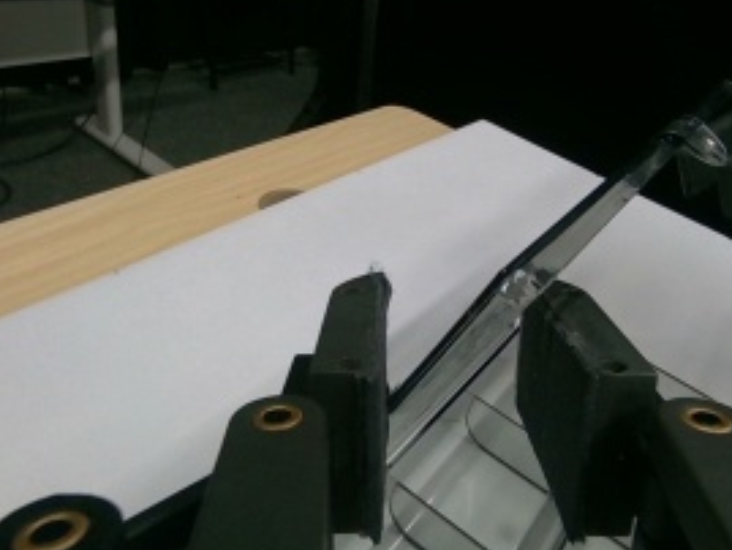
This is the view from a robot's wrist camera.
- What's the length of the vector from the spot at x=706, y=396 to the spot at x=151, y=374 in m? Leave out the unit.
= 0.29
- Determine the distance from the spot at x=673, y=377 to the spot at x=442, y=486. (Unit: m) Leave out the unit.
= 0.17
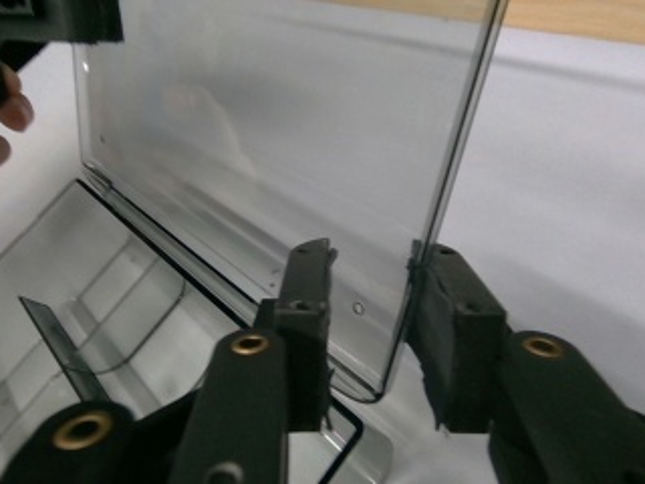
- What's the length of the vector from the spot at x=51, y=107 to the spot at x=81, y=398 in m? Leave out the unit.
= 0.29
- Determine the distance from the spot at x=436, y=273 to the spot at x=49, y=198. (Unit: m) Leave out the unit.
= 0.30
